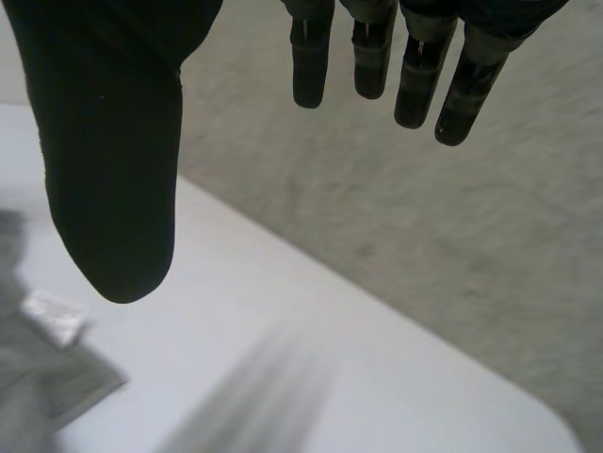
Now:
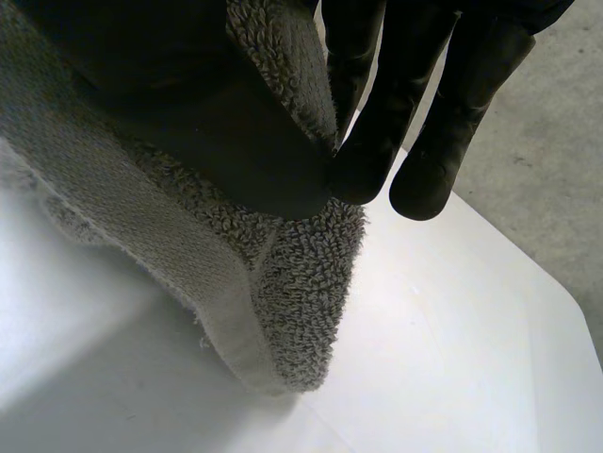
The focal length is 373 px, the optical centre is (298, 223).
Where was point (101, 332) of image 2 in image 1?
out of view
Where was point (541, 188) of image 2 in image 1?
[498, 315]
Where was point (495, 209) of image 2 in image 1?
[463, 339]
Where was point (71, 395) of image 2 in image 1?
out of view
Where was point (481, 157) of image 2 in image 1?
[439, 293]
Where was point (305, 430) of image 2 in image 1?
out of view
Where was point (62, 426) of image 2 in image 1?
out of view
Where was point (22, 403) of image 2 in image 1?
out of view
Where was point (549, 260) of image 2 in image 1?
[525, 380]
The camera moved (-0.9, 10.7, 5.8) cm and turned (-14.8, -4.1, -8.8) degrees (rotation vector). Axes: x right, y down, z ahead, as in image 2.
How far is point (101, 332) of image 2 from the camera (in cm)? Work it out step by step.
Same point in image 1: out of view, so can't triangulate
Estimated depth ≈ 18.0 cm
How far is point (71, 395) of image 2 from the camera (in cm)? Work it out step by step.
Same point in image 1: out of view, so can't triangulate
Estimated depth ≈ 15.7 cm
